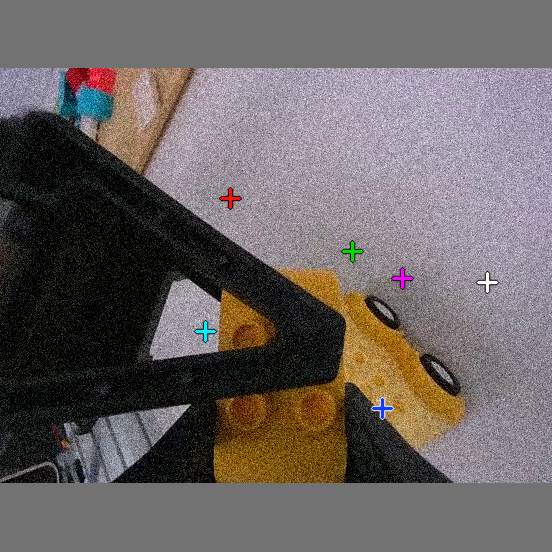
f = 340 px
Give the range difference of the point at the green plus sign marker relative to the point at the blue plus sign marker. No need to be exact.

56 millimetres

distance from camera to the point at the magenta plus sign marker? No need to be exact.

219 millimetres

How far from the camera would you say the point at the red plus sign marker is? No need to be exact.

316 millimetres

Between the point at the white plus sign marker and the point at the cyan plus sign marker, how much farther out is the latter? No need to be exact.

141 millimetres

